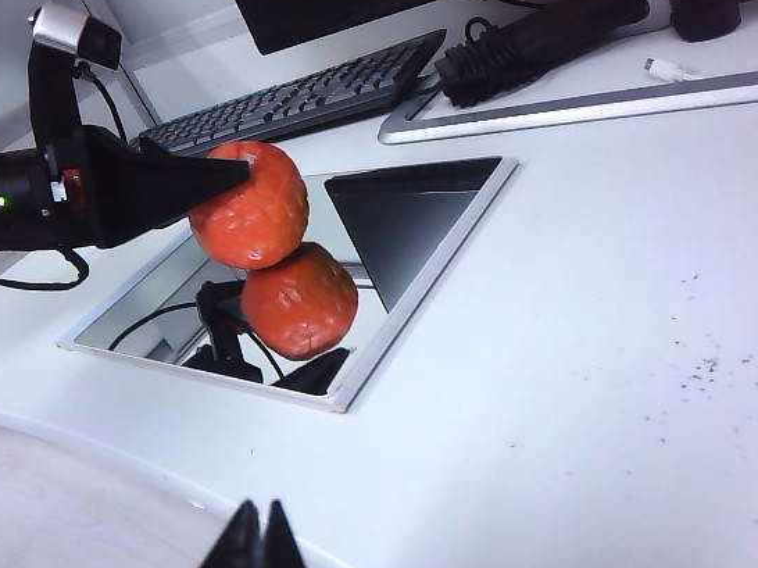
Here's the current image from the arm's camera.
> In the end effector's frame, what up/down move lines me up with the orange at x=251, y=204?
2.7 in down
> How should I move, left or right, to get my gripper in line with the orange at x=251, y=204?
left
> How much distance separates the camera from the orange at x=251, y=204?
13.6 in
